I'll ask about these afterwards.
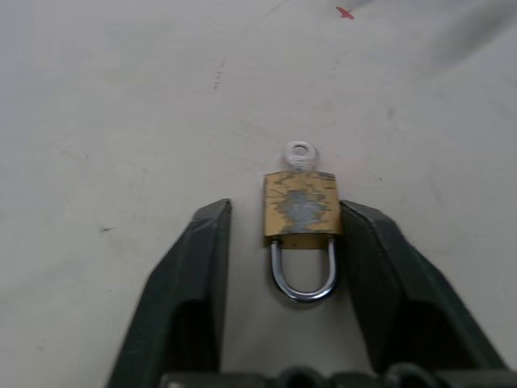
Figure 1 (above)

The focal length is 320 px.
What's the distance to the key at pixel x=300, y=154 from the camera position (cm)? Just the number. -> 11.4
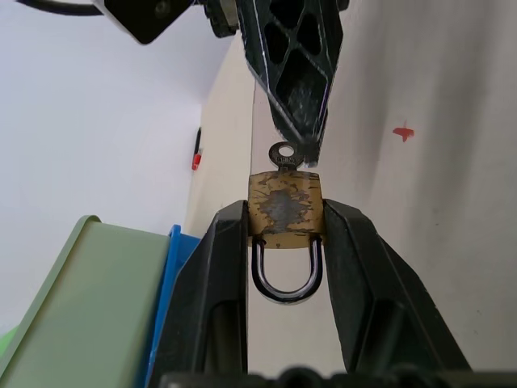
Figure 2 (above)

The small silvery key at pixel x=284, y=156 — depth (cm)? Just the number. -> 10.4
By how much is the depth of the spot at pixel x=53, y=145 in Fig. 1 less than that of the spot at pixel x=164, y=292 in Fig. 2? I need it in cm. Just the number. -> 29.9
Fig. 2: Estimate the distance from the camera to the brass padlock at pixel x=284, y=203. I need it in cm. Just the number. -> 9.4
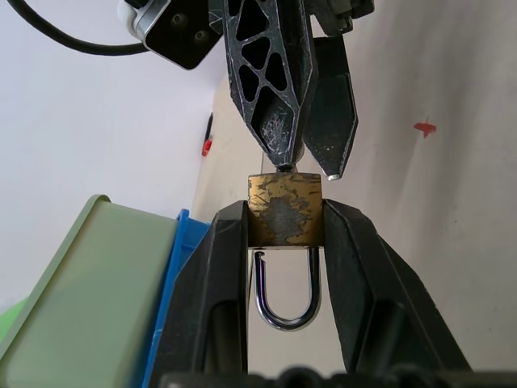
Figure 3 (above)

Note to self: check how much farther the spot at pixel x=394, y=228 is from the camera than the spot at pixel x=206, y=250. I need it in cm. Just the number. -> 10.7
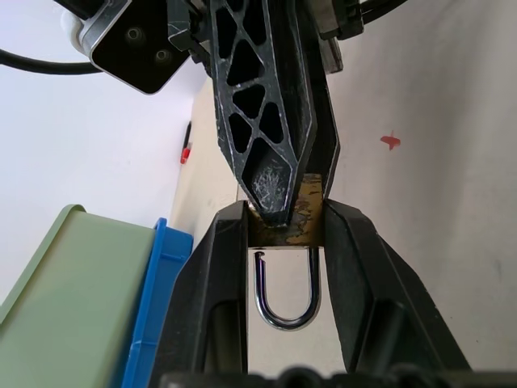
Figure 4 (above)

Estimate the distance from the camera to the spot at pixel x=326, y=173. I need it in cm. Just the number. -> 10.5
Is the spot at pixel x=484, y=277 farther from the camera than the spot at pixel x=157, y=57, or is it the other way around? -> spot at pixel x=157, y=57
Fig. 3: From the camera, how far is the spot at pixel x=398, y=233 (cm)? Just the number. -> 17.4
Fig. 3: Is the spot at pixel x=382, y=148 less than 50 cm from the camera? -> Yes
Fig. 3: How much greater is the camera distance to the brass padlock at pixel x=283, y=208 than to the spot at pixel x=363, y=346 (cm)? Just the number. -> 2.9
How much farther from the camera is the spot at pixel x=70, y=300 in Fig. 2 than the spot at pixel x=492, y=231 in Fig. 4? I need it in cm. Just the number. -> 28.5
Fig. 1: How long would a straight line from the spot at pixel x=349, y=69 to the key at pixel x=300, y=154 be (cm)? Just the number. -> 6.5
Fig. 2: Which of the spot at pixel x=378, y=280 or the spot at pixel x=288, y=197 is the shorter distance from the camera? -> spot at pixel x=378, y=280
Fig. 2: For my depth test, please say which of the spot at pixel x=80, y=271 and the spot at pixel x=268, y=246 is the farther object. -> spot at pixel x=80, y=271
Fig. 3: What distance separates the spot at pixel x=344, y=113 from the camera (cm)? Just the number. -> 13.0
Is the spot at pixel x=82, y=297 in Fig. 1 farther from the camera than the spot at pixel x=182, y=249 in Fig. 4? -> No
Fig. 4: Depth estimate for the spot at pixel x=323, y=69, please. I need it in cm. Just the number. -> 10.6
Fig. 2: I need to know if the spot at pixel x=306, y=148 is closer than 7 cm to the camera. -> No
